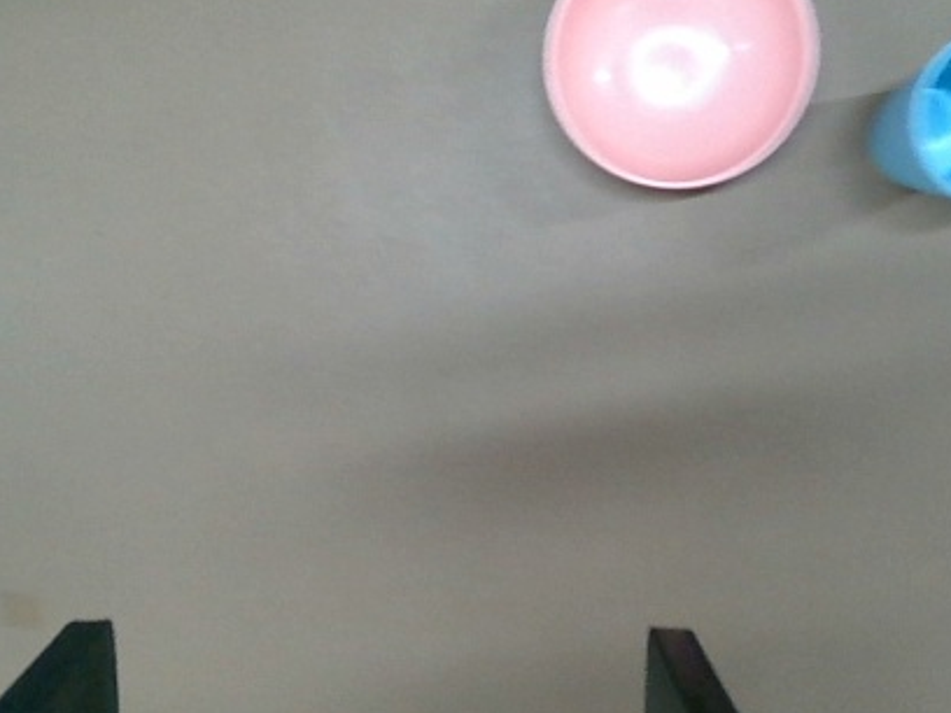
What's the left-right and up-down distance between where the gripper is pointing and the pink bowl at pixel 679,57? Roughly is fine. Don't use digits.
right six inches, up seven inches
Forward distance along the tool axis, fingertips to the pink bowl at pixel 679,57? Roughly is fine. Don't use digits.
fourteen inches
